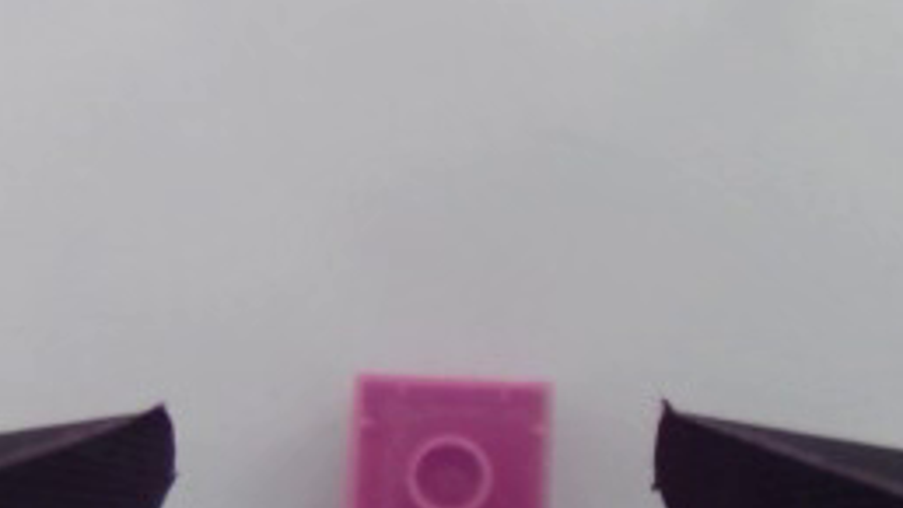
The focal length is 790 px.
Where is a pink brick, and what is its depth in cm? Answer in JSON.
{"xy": [449, 436], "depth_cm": 12.4}
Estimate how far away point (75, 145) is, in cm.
16.7
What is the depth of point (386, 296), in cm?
15.1
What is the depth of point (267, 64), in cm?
16.9
